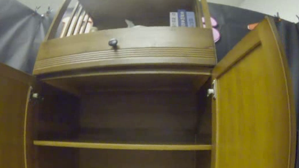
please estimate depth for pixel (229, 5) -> 111.3 centimetres
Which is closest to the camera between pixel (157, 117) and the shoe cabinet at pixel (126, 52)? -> the shoe cabinet at pixel (126, 52)
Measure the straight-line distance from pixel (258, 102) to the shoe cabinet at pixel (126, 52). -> 39.3 centimetres
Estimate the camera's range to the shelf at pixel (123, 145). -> 47.4 centimetres
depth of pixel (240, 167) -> 27.5 centimetres
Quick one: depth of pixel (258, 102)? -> 24.9 centimetres
